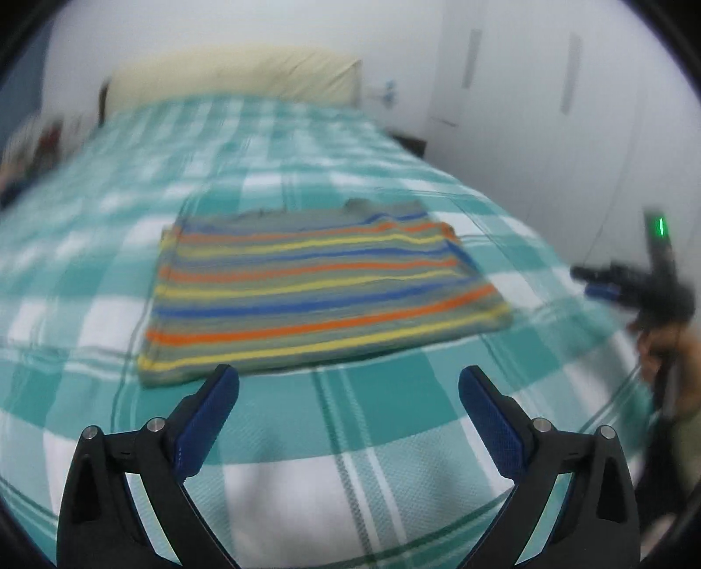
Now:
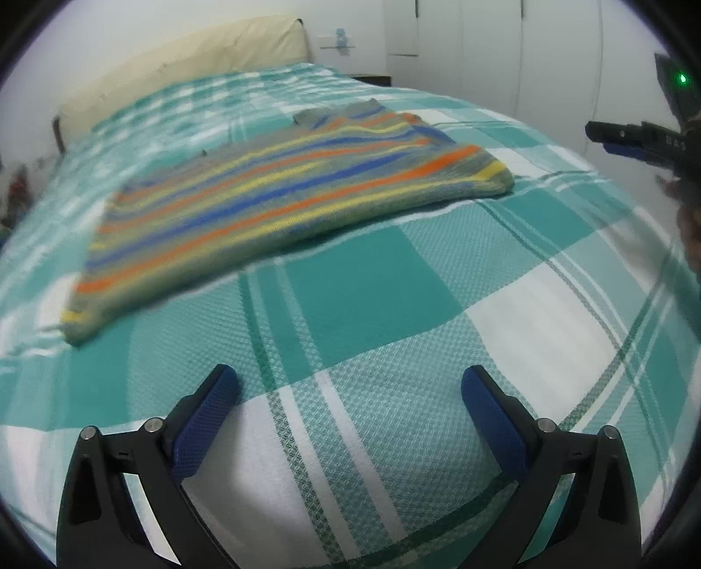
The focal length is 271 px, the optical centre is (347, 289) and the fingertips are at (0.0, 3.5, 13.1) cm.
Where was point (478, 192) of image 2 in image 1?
[484, 329]
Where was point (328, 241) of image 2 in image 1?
[378, 357]
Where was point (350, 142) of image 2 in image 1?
[396, 254]
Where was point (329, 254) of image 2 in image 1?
[378, 367]
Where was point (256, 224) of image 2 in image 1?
[327, 334]
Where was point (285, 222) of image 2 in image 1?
[351, 340]
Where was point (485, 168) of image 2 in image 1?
[493, 308]
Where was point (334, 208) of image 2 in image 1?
[384, 337]
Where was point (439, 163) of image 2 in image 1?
[461, 300]
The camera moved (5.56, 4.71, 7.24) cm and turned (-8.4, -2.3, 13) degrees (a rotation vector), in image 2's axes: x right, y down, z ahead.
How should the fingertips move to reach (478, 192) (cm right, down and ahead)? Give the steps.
In image 1: (484, 329)
Lens distortion: too large to triangulate
Estimated depth ≈ 18.6 cm
Right of the camera ≈ 10.3 cm
Down from the camera ≈ -7.6 cm
From the fingertips = (right, down, depth) - fingertips = (10.3, -7.6, 18.6) - (0.0, 3.5, 13.1) = (10.3, -11.1, 5.5) cm
Is that point where the fingertips would close? no
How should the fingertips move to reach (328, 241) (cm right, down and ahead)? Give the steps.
In image 1: (378, 357)
Lens distortion: small
With the camera's turn undone = (378, 357) rotated by (8.4, 2.3, -13) degrees = (398, 307)
Disparity in x = 398 - 328 = 70 px
Pixels from centre = 398 - 347 = 51 px
Depth = (focal length · move right - pixels from centre · move ahead) / disparity = (271 · 5.56 - 51 · 7.24) / 70 = (1506.76 - 369.24) / 70 = 1137.52 / 70 = 16.3 cm
Right of the camera = (x - centre x) · depth / focal length = (328 - 347) · 16.3 / 271 = -1.1 cm
Down from the camera = (y - centre y) · depth / focal length = (241 - 289) · 16.3 / 271 = -2.9 cm
From the fingertips = (right, down, depth) - fingertips = (-1.1, -2.9, 16.3) - (0.0, 3.5, 13.1) = (-1.1, -6.4, 3.2) cm
Is that point where the fingertips would close? no
